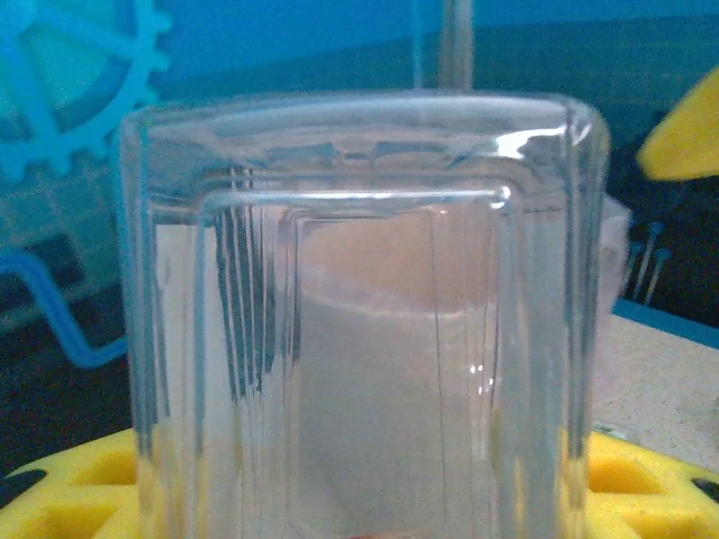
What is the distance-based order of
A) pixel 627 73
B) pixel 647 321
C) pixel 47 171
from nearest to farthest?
pixel 47 171 < pixel 627 73 < pixel 647 321

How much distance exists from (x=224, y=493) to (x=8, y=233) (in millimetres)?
438

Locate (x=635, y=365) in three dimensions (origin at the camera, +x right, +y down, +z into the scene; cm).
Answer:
(37.4, 13.1, 58.7)

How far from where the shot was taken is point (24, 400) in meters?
0.43

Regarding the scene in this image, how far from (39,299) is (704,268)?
83.0cm

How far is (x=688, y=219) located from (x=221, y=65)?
64.8 centimetres

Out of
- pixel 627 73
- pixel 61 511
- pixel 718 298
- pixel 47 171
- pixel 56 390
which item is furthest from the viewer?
pixel 718 298

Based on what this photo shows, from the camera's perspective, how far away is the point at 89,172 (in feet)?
1.36

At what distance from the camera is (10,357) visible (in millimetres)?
409

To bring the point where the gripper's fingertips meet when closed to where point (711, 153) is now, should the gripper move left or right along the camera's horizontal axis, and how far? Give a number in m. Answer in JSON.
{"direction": "right", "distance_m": 0.170}

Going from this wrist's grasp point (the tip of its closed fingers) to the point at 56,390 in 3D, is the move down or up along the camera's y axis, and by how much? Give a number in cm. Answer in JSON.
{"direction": "down", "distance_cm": 9.1}

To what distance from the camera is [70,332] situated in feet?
1.45

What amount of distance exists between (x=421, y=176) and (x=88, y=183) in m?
0.45

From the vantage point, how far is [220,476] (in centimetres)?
6.1

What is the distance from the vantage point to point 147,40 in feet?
1.37

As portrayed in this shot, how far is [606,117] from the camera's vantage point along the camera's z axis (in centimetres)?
62.7

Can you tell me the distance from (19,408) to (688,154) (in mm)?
574

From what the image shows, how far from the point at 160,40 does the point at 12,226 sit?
8.69 inches

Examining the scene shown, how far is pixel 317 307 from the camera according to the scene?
58mm

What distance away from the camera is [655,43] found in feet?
1.81

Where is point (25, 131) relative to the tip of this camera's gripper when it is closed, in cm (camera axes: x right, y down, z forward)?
(-28.8, -15.2, 27.7)

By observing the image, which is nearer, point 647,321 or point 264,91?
point 264,91

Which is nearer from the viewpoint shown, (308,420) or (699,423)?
(308,420)

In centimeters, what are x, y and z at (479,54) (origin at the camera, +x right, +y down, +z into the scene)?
(19.8, -35.4, 71.7)

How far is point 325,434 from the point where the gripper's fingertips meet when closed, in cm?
3.8

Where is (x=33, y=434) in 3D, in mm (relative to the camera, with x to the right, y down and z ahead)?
(-333, 168, 441)

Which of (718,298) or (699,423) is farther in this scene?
(718,298)
